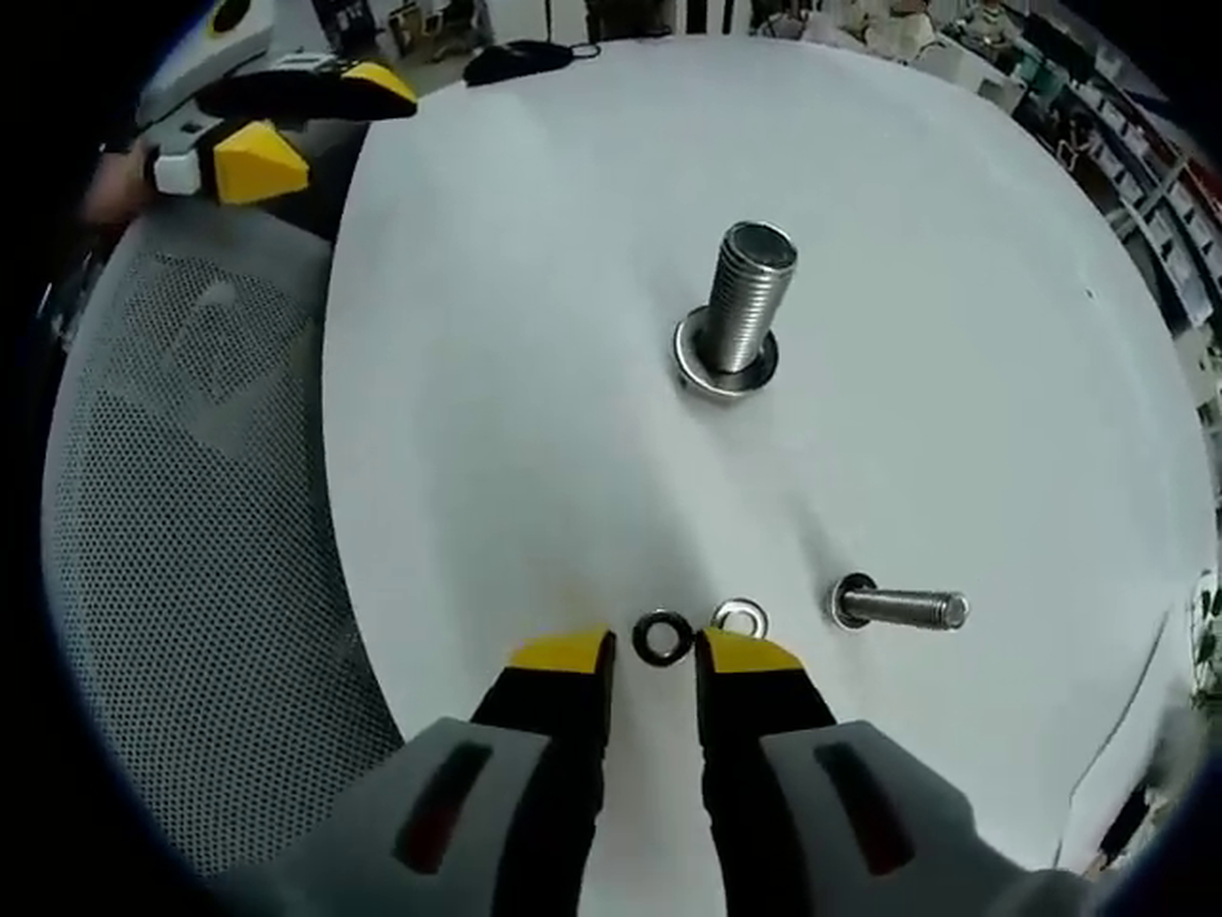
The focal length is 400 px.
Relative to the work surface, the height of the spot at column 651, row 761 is 0.0 cm.
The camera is 13.6 cm above the work surface.
